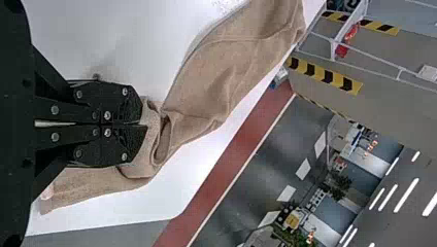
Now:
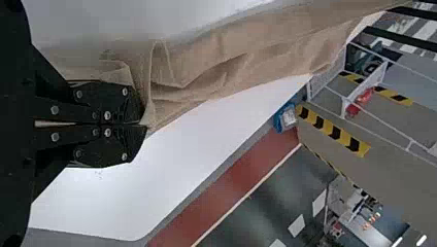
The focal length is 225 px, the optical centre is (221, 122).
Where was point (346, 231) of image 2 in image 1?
[348, 163]
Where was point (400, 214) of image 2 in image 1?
[396, 139]
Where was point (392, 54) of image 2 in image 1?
out of view
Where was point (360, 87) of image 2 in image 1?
[345, 26]
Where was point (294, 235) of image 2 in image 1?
[302, 178]
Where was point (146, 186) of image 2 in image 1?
[177, 173]
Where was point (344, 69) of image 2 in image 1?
[326, 9]
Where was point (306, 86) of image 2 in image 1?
hidden
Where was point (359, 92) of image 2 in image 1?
[345, 30]
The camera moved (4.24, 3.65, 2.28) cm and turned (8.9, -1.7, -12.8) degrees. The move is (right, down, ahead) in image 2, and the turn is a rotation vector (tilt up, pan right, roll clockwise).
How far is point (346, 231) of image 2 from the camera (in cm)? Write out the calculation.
Match in image 1: (348, 163)
Lens distortion: small
Without the rotation = (348, 163) rotated by (-8.9, 1.7, 12.8) degrees = (347, 232)
Parallax in x = 347 - 346 = 1 px, too small to triangulate
Depth by eye ≈ 1120.7 cm
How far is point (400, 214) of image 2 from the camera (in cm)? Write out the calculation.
Match in image 1: (396, 139)
Lens distortion: small
Without the rotation = (396, 139) rotated by (-8.9, 1.7, 12.8) degrees = (401, 218)
Parallax in y = 218 - 214 = 4 px, too small to triangulate
Depth by eye ≈ 217.3 cm
